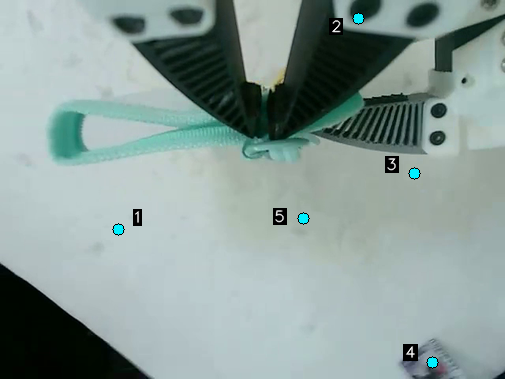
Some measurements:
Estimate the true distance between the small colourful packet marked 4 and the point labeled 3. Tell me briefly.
About 0.22 metres, straight-line.
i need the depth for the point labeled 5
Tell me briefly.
0.35 metres.
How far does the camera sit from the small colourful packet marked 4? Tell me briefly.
Its depth is about 0.39 metres.
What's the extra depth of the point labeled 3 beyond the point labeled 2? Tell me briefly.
Roughly 0.26 metres.
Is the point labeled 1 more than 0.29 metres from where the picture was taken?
Yes.
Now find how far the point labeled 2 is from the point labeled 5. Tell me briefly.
Close to 0.29 metres.
